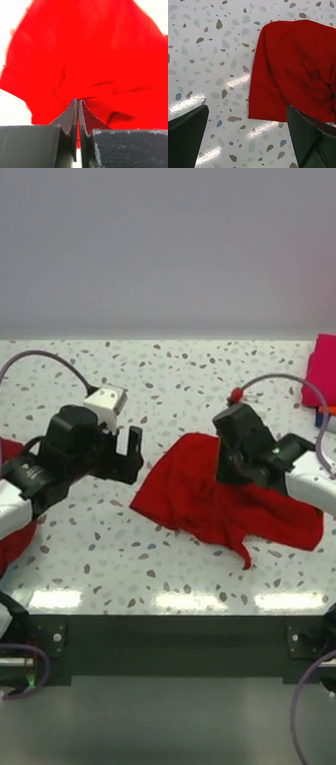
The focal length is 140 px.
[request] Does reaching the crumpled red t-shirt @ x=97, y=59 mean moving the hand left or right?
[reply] right
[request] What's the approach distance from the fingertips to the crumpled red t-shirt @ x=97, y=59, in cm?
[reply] approx. 8.8 cm
